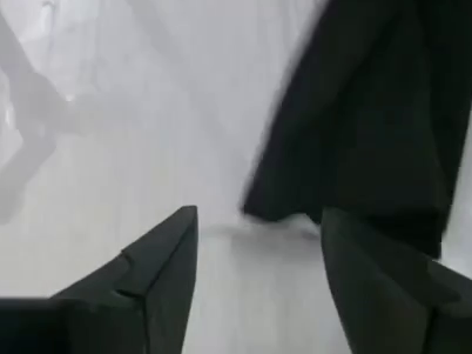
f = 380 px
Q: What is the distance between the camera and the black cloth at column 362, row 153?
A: 175 millimeters
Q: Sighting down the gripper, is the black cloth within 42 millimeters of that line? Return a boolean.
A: false
